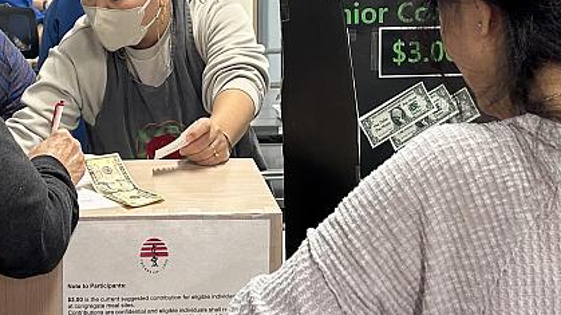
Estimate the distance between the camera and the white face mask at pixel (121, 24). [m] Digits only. 1.92
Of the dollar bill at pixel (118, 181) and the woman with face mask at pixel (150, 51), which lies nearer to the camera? dollar bill
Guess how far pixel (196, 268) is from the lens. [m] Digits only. 1.43
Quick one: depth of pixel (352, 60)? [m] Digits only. 1.58
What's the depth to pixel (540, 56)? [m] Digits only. 1.09
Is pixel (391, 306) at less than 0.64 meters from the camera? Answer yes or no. No.
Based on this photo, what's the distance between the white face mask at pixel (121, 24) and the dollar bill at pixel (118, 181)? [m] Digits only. 0.46
